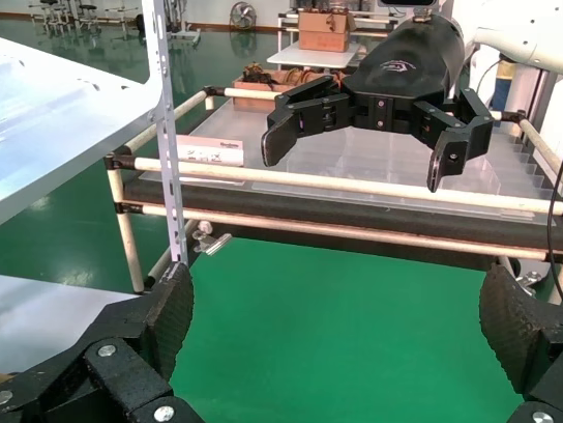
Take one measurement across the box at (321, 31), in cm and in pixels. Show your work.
Real size ≈ 34.0 cm
Edge pixels: (299, 31), (350, 32)
Size in pixels = √((350 - 299)² + (32 - 31)²) = 51 px
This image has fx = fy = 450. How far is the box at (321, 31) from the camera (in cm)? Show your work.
Depth = focal length × real size / size in pixels = 450 × 34.0 / 51 = 300.0 cm
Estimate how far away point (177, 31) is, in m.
4.957
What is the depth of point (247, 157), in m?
1.127
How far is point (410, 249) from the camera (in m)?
1.036
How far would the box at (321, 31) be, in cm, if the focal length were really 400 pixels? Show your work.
Depth = focal length × real size / size in pixels = 400 × 34.0 / 51 = 266.7 cm
